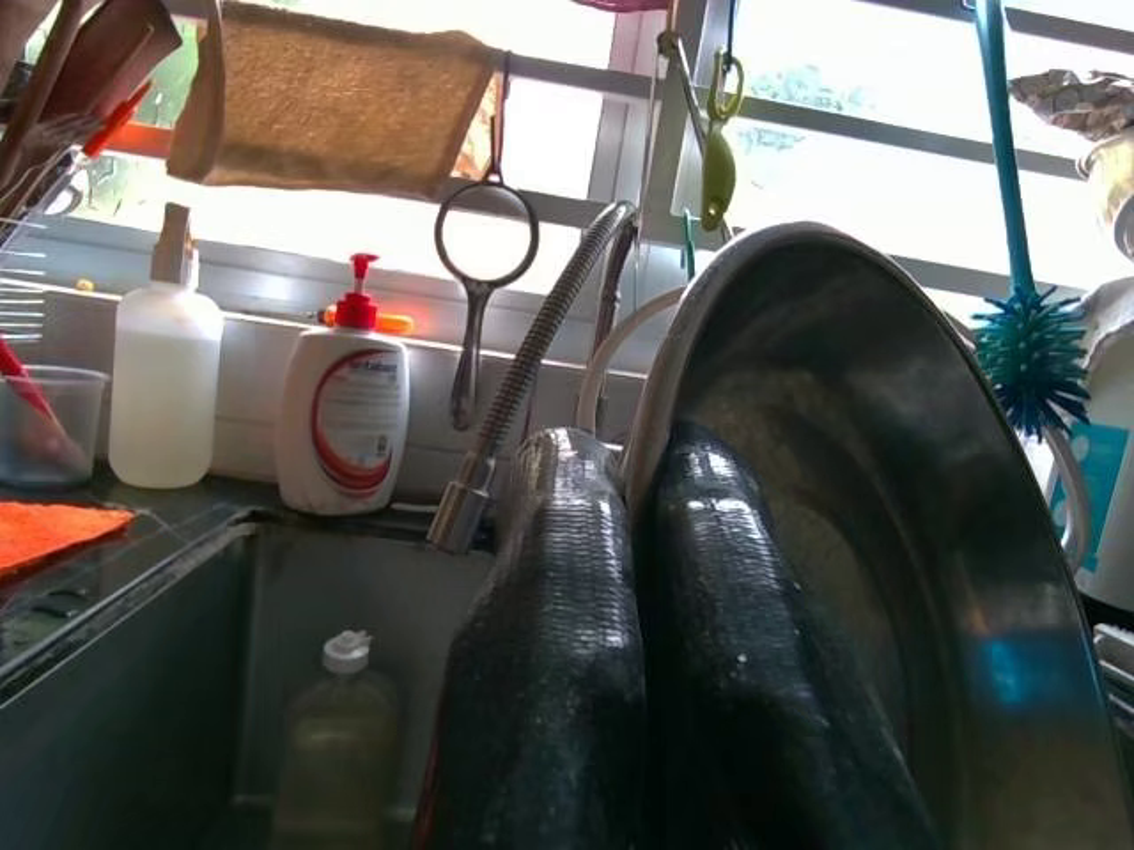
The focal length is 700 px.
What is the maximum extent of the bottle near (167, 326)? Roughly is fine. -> roughly 20 centimetres
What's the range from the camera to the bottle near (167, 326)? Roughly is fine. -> roughly 50 centimetres
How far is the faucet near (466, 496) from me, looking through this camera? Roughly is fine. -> roughly 36 centimetres
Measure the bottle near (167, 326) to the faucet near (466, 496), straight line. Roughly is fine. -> roughly 29 centimetres
